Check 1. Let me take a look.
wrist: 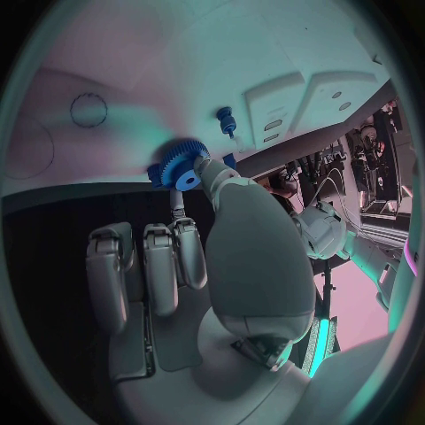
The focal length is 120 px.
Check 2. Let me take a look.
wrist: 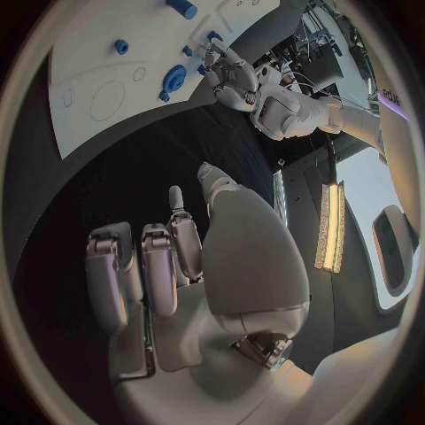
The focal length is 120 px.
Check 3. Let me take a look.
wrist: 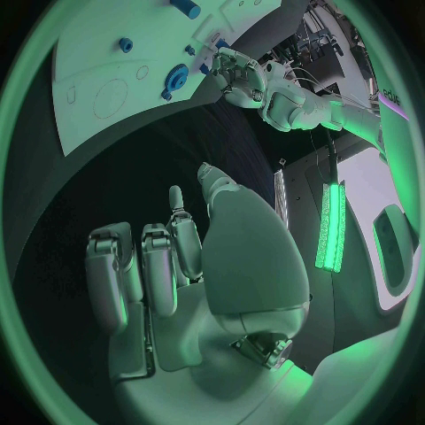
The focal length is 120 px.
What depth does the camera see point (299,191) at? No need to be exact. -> 1910 millimeters
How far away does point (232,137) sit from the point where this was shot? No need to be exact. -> 1576 millimeters
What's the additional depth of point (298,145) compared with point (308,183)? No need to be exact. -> 376 millimeters
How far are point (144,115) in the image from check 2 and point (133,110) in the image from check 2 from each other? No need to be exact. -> 72 millimeters
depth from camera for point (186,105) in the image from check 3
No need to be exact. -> 404 millimeters
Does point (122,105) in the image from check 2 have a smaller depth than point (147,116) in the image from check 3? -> Yes
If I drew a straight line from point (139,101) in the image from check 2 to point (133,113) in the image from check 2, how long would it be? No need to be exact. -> 28 millimeters
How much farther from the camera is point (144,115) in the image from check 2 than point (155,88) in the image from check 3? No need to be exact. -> 66 millimeters
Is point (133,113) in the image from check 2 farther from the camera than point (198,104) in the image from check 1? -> Yes
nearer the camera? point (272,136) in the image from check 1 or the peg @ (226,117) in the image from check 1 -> The peg @ (226,117) in the image from check 1
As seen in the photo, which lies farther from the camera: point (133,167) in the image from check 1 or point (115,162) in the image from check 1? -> Point (133,167) in the image from check 1
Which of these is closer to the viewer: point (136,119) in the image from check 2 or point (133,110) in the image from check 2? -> Point (133,110) in the image from check 2
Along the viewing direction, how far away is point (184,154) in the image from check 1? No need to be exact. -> 112 millimeters
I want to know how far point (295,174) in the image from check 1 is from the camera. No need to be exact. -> 1124 millimeters
